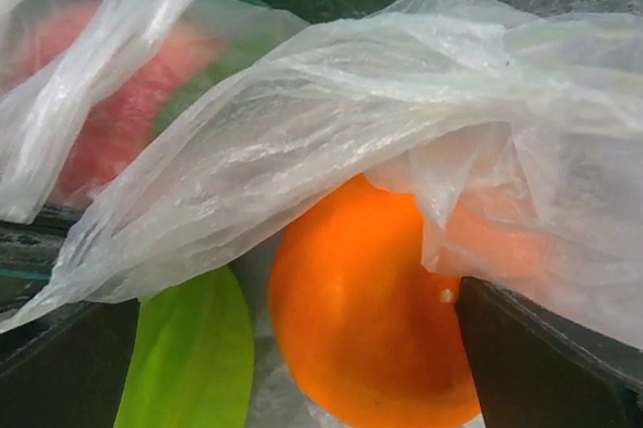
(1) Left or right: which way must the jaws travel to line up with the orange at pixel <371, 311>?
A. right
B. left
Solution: A
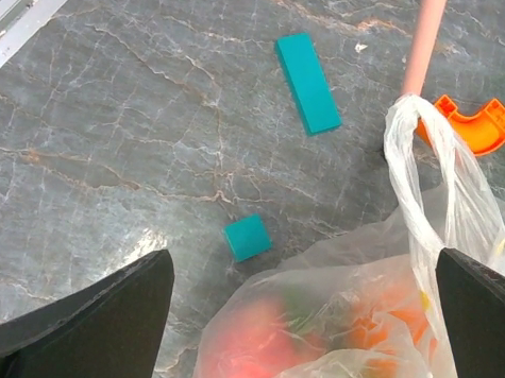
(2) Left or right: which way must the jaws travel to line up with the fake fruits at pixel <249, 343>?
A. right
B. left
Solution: B
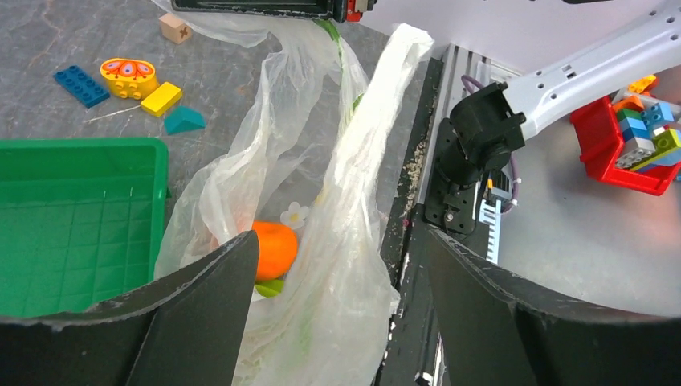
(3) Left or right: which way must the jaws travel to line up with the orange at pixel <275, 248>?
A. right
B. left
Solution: B
